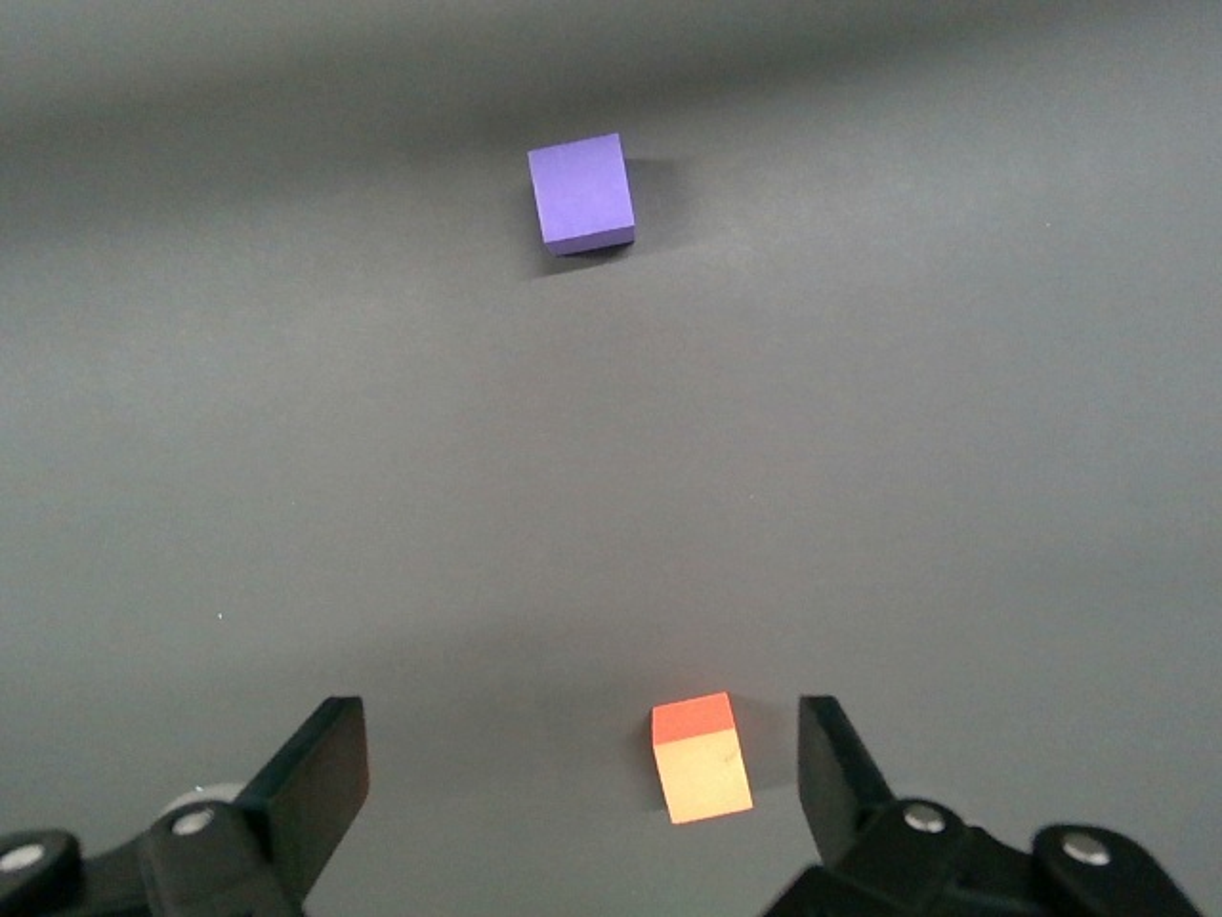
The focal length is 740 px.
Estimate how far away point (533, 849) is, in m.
0.608
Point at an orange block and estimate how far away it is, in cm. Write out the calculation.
Position in the image: (697, 753)
Edges: (686, 702), (712, 817)
Span in pixels = √((712 - 686)² + (817 - 702)²) = 118 px
Real span ≈ 8.3 cm
Depth = focal length · real span / span in pixels = 740 · 8.3 / 118 = 52.1 cm
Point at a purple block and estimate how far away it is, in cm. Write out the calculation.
Position in the image: (583, 199)
Edges: (572, 143), (592, 248)
Span in pixels = √((592 - 572)² + (248 - 143)²) = 107 px
Real span ≈ 6.9 cm
Depth = focal length · real span / span in pixels = 740 · 6.9 / 107 = 47.7 cm
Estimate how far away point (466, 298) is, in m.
0.551
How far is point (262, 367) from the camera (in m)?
0.562
